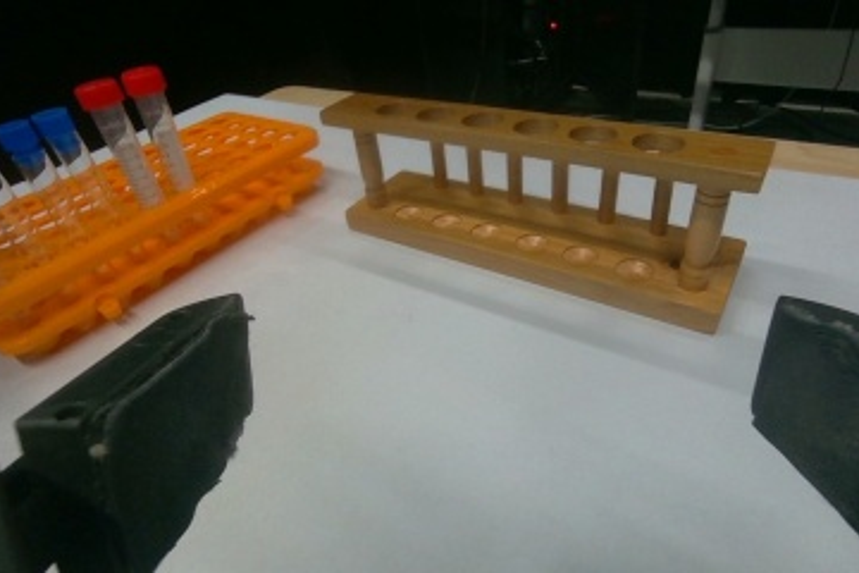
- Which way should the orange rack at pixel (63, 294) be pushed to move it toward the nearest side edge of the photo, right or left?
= left
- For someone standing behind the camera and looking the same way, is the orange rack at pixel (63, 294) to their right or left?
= left
